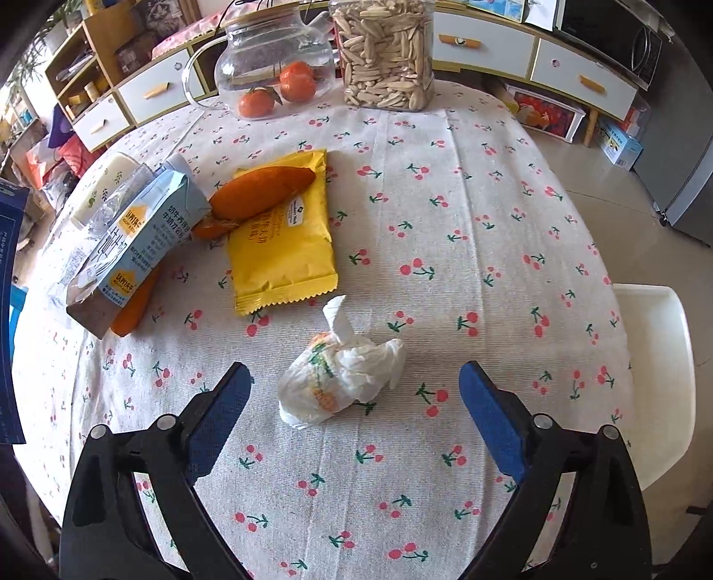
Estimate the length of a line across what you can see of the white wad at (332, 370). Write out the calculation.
Real size: about 3.7 cm
Opposite edges: (302, 352), (375, 397)
Size in pixels = sqrt((375 - 302)^2 + (397 - 352)^2) = 86 px
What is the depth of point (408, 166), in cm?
18.8
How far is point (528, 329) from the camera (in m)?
0.13
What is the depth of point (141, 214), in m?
0.13
